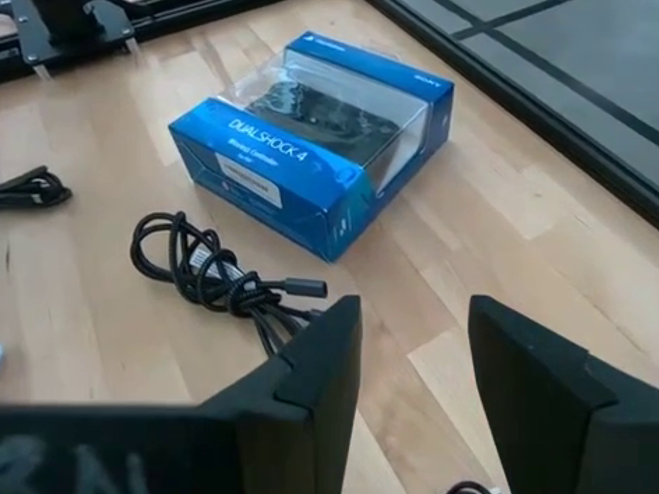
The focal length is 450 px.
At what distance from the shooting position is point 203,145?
0.379 m

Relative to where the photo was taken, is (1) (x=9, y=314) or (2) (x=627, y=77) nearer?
(1) (x=9, y=314)

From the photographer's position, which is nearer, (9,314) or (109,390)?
(109,390)

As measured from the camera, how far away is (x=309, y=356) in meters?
0.075

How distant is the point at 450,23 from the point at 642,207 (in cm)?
261.0

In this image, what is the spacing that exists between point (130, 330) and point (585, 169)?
42.7 cm

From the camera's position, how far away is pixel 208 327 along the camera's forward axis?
1.163 ft

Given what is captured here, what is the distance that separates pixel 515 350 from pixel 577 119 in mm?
2282

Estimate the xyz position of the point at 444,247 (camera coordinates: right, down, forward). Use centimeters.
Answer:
(9.8, 0.0, 37.5)

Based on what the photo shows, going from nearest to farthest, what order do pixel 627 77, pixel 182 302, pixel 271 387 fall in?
pixel 271 387, pixel 182 302, pixel 627 77

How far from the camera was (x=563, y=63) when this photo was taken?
2249 millimetres

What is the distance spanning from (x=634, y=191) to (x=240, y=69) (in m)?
0.461

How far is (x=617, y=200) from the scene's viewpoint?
38.8cm

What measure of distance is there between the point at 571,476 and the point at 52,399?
1.195 ft

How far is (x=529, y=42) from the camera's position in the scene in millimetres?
2398

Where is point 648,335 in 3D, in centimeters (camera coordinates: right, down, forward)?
(23.6, 6.6, 30.9)

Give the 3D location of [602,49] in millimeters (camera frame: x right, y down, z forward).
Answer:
(1488, -1080, 2298)

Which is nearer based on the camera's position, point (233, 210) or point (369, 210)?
point (369, 210)

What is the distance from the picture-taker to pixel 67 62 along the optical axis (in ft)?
1.919

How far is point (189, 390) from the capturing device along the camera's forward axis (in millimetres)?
326

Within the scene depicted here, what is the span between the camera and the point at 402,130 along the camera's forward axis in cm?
37.7

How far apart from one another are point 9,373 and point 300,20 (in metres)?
0.541

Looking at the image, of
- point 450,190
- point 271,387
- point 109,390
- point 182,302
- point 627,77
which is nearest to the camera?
point 271,387
